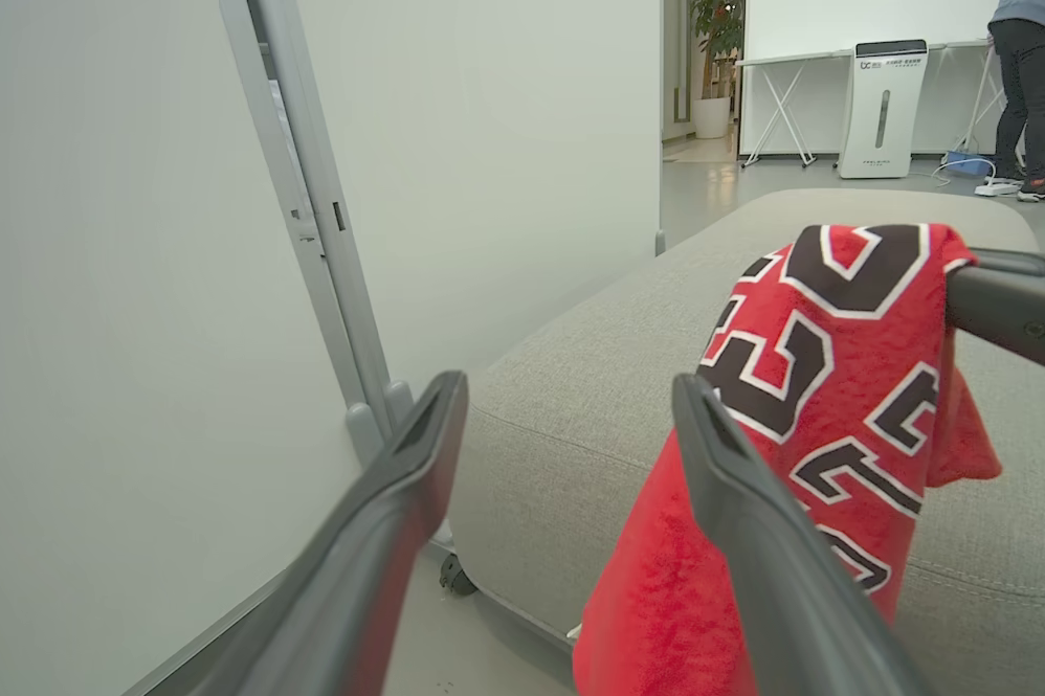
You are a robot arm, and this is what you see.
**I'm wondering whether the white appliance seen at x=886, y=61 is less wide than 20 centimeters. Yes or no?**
No.

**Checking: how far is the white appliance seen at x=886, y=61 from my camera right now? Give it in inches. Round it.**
Approximately 109 inches.

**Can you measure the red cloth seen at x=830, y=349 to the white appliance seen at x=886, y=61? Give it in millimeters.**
Approximately 3549 millimeters.

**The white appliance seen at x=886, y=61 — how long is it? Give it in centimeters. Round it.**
Approximately 73 centimeters.

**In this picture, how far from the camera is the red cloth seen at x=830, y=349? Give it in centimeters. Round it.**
Approximately 19 centimeters.

